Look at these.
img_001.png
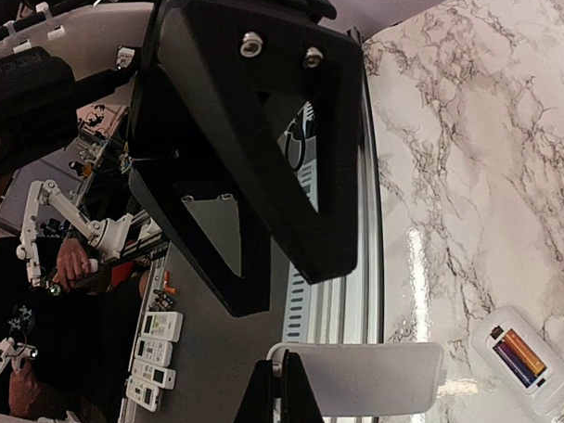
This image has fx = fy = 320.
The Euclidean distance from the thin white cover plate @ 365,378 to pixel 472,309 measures 20.6 centimeters.
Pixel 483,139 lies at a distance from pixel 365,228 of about 16.9 centimeters.
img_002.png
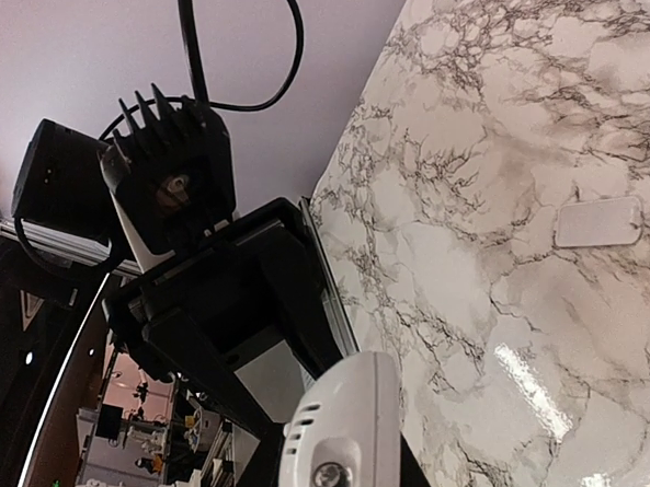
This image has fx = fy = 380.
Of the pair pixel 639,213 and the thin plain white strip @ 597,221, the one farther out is the thin plain white strip @ 597,221.
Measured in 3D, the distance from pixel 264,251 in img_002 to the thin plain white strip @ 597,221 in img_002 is 18.7 centimeters.
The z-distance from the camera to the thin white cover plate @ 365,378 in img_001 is 9.2 centimeters.
